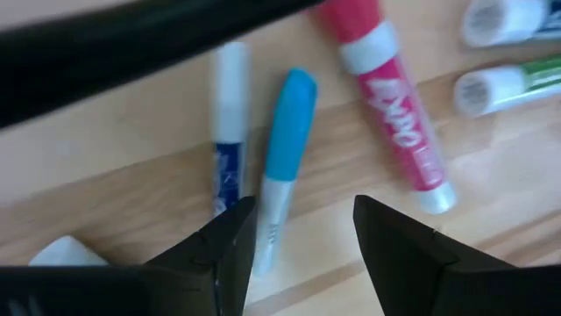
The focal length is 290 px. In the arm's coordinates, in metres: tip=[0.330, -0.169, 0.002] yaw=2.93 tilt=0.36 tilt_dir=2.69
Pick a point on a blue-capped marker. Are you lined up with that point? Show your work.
Blue-capped marker: pixel (294, 109)
Going straight down, the gripper lands at: (296, 194)
Offset right in the image ≈ -0.005 m
Offset up in the image ≈ 0.040 m
Image right, in the arm's axes = (cos(yaw), sin(yaw)) = (cos(2.93), sin(2.93)) = (-0.978, 0.210)
Image up, in the arm's axes = (-sin(yaw), cos(yaw)) = (-0.210, -0.978)
Move = offset right × image right + offset up × image up = -0.005 × (-0.978, 0.210) + 0.040 × (-0.210, -0.978) = (-0.004, -0.040) m
Goal = tip + move = (0.330, -0.169) + (-0.004, -0.040) = (0.326, -0.209) m
Length of the move = √((-0.004)² + (-0.040)²) = 0.040 m
Lined up (within 0.02 m)? 0.040 ≥ 0.02, so no
